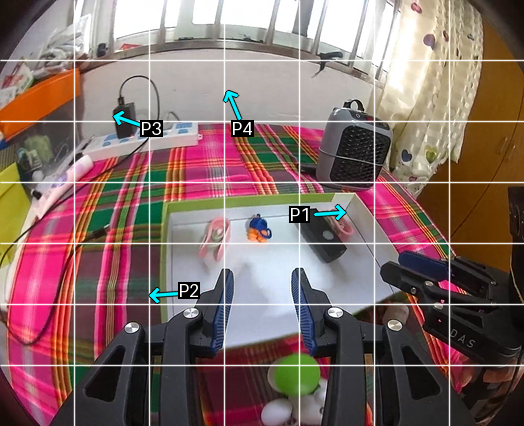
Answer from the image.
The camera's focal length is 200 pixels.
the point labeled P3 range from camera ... 10.5 in
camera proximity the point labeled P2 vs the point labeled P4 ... the point labeled P2
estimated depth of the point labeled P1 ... 10.9 in
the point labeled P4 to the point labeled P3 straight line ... 11.7 in
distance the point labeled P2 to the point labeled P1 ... 10.4 in
